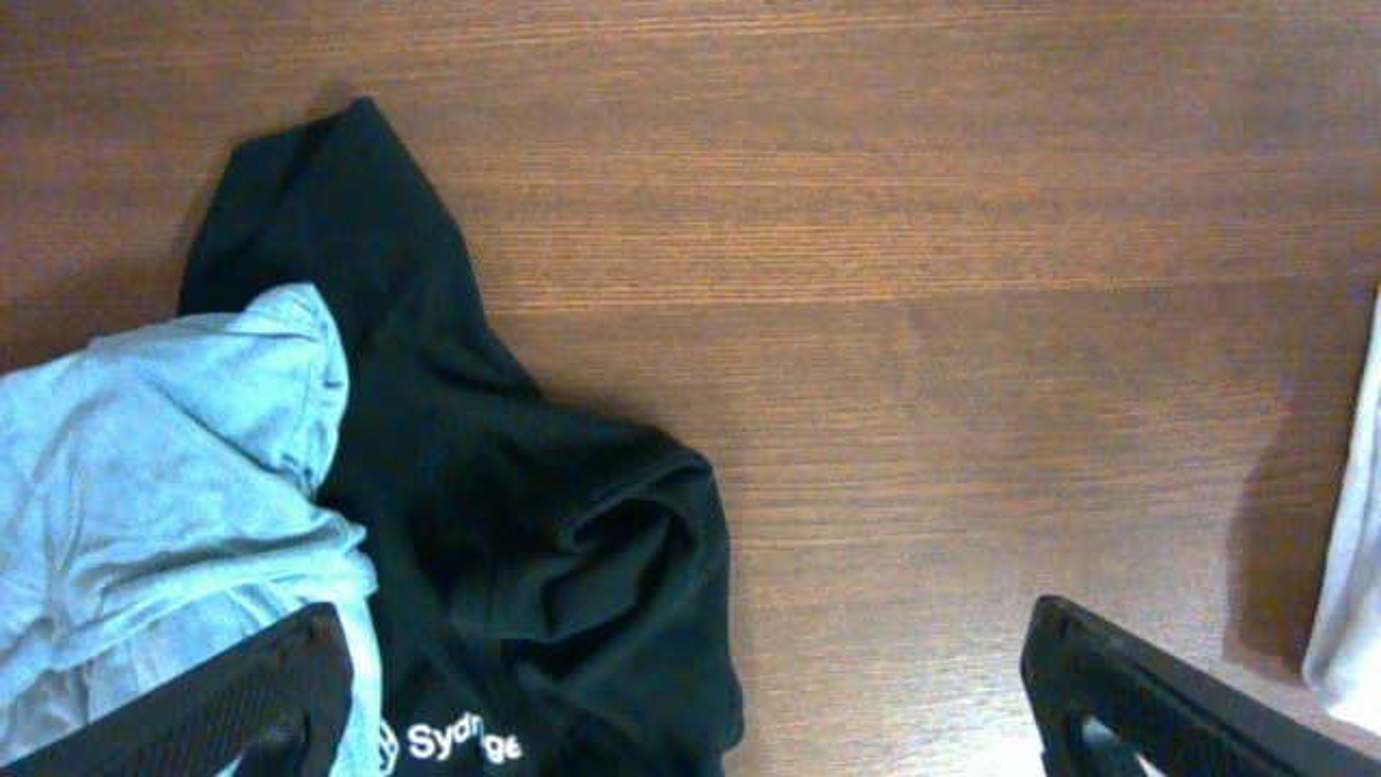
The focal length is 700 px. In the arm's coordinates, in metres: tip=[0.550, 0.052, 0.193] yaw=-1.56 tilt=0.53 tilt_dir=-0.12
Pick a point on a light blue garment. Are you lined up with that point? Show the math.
Light blue garment: at (169, 547)
Spot straight below the gripper: (656, 508)
Offset right in the image ≈ -0.166 m
Offset up in the image ≈ -0.012 m
Image right, in the arm's axes = (cos(yaw), sin(yaw)) = (cos(-1.56), sin(-1.56)) = (0.011, -1.000)
Image up, in the arm's axes = (-sin(yaw), cos(yaw)) = (1.000, 0.011)
Move = offset right × image right + offset up × image up = -0.166 × (0.011, -1.000) + (-0.012) × (1.000, 0.011) = (-0.014, 0.166) m
New position = tip + move = (0.550, 0.052) + (-0.014, 0.166) = (0.536, 0.218) m
Length of the move = √((-0.014)² + 0.166²) = 0.167 m
Lined up (within 0.02 m)? 0.167 ≥ 0.02, so no
